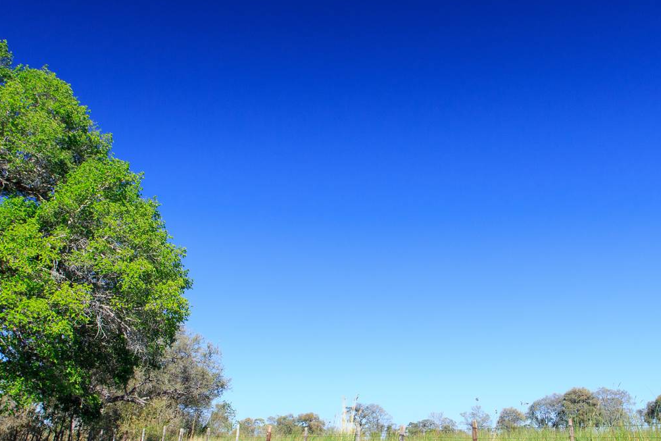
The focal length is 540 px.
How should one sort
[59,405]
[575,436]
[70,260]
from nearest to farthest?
[575,436], [70,260], [59,405]

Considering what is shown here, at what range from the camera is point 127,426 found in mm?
23328

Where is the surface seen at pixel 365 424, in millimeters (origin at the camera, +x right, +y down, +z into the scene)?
(2928, 16350, 40509)

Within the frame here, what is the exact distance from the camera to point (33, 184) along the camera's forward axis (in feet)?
58.9

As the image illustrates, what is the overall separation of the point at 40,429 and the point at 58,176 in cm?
1253

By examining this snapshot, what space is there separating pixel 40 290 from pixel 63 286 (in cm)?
54

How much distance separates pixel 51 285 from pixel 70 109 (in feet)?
22.6

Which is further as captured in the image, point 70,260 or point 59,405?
point 59,405

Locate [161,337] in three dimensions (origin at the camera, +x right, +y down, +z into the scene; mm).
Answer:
(-5829, 4331, 19286)

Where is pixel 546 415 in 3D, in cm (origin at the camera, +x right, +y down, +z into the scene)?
(2032, 1834, 4598)

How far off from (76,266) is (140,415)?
11.3 metres

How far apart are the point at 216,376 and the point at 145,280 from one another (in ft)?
53.5

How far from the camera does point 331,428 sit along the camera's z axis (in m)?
24.1

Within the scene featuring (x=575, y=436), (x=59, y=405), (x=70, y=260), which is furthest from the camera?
(x=59, y=405)

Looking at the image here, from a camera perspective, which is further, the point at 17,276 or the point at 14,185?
the point at 14,185

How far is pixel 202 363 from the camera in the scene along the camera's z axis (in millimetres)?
31316

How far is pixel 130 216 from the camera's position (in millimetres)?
17054

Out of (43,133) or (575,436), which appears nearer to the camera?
(575,436)

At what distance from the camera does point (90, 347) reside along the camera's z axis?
1790 cm

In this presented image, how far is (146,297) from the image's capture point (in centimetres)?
1649

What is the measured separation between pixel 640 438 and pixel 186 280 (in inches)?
611

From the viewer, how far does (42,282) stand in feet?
47.7

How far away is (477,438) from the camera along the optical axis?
49.5ft
